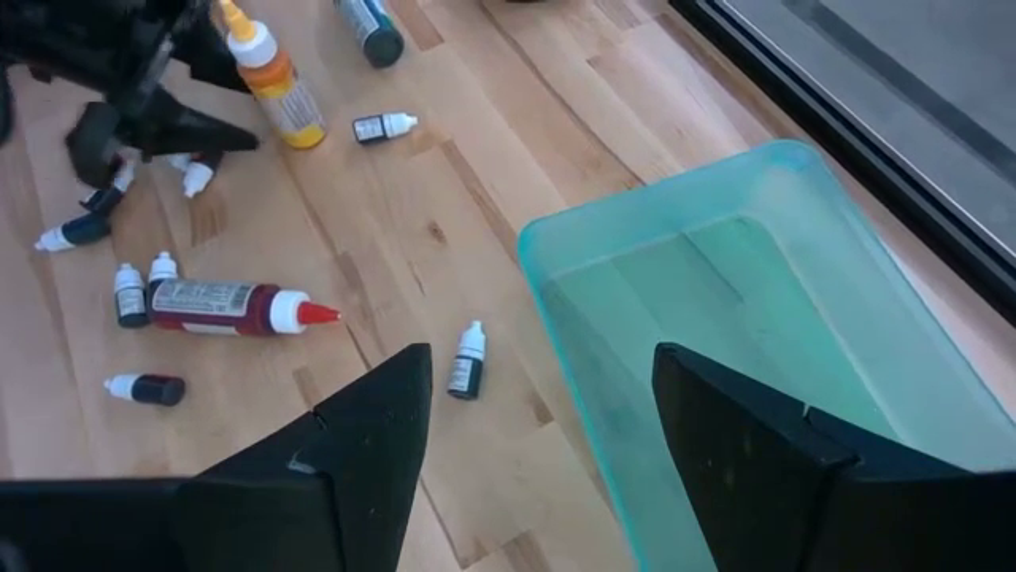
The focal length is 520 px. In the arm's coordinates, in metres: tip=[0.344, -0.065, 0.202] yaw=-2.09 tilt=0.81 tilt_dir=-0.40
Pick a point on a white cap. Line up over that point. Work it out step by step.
White cap: at (288, 301)
Going straight down, the gripper lands at: (570, 473)
Offset right in the picture ≈ -0.173 m
Offset up in the picture ≈ 0.101 m
Picture right, in the arm's axes = (cos(yaw), sin(yaw)) = (cos(-2.09), sin(-2.09)) = (-0.496, -0.868)
Picture up, in the arm's axes = (-sin(yaw), cos(yaw)) = (0.868, -0.496)
Move = offset right · picture right + offset up · picture up = -0.173 · (-0.496, -0.868) + 0.101 · (0.868, -0.496) = (0.173, 0.100) m
Target = tip + move = (0.344, -0.065) + (0.173, 0.100) = (0.517, 0.035) m
Length of the move = √(0.173² + 0.100²) = 0.200 m
Lined up to begin with (within 0.02 m)? 0.200 ≥ 0.02, so no
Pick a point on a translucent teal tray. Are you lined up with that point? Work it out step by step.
Translucent teal tray: at (727, 261)
Going straight down, the gripper lands at: (570, 473)
Offset right in the picture ≈ 0.113 m
Offset up in the picture ≈ 0.135 m
Picture right, in the arm's axes = (cos(yaw), sin(yaw)) = (cos(-2.09), sin(-2.09)) = (-0.496, -0.868)
Picture up, in the arm's axes = (-sin(yaw), cos(yaw)) = (0.868, -0.496)
Move = offset right · picture right + offset up · picture up = 0.113 · (-0.496, -0.868) + 0.135 · (0.868, -0.496) = (0.061, -0.165) m
Target = tip + move = (0.344, -0.065) + (0.061, -0.165) = (0.405, -0.230) m
Length of the move = √(0.061² + (-0.165)²) = 0.176 m
Lined up (within 0.02 m)? 0.176 ≥ 0.02, so no
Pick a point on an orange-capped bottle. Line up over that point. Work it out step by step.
Orange-capped bottle: at (265, 69)
Going straight down, the gripper lands at: (570, 473)
Offset right in the picture ≈ -0.187 m
Offset up in the picture ≈ 0.245 m
Picture right, in the arm's axes = (cos(yaw), sin(yaw)) = (cos(-2.09), sin(-2.09)) = (-0.496, -0.868)
Picture up, in the arm's axes = (-sin(yaw), cos(yaw)) = (0.868, -0.496)
Move = offset right · picture right + offset up · picture up = -0.187 · (-0.496, -0.868) + 0.245 · (0.868, -0.496) = (0.305, 0.041) m
Target = tip + move = (0.344, -0.065) + (0.305, 0.041) = (0.649, -0.024) m
Length of the move = √(0.305² + 0.041²) = 0.308 m
Lined up to begin with (within 0.02 m)? 0.308 ≥ 0.02, so no
